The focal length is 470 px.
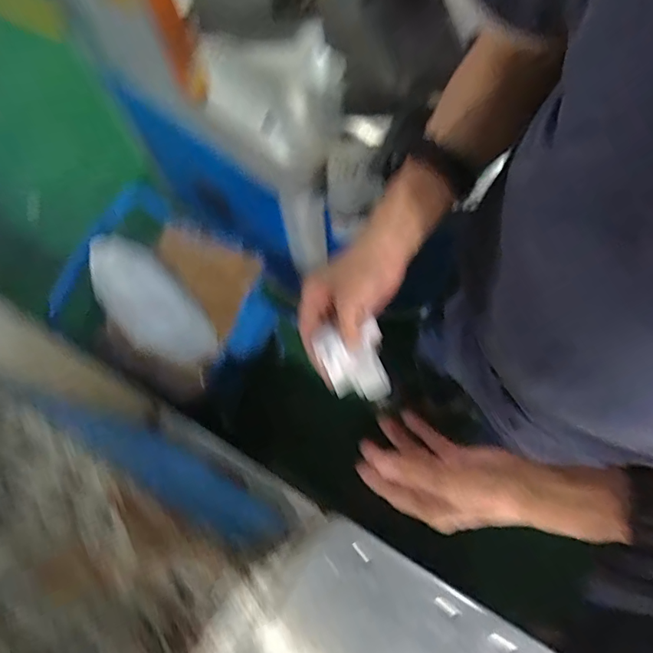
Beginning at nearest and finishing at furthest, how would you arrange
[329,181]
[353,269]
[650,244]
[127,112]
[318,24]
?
[650,244] → [353,269] → [329,181] → [318,24] → [127,112]

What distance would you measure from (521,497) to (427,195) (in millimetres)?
267

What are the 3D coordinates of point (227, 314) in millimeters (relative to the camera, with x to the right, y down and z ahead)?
(-222, -27, 1059)

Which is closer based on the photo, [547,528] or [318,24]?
[547,528]

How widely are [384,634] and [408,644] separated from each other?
0.111 feet

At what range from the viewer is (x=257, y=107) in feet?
3.043

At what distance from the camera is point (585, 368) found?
31.4cm

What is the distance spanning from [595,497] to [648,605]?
0.258ft

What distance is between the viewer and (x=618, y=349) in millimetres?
277

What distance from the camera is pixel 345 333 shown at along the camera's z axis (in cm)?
45.6

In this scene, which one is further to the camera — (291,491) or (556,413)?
(291,491)

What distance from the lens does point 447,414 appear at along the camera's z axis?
1282 millimetres

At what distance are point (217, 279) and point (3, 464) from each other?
74.0 cm

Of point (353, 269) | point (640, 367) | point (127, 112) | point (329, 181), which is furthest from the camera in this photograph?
point (127, 112)

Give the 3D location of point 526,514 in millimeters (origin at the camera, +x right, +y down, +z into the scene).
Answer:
(158, 149, 374)

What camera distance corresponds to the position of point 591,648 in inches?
32.20

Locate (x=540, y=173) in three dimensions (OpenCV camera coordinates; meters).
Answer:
(0.136, -0.097, 0.300)

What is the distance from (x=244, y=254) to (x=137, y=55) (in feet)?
1.524

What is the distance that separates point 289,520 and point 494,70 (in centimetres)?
59.4

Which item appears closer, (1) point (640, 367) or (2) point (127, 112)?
(1) point (640, 367)

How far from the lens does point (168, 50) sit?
39.91 inches

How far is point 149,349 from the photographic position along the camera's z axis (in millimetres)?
846

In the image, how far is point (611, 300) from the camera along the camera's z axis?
265mm
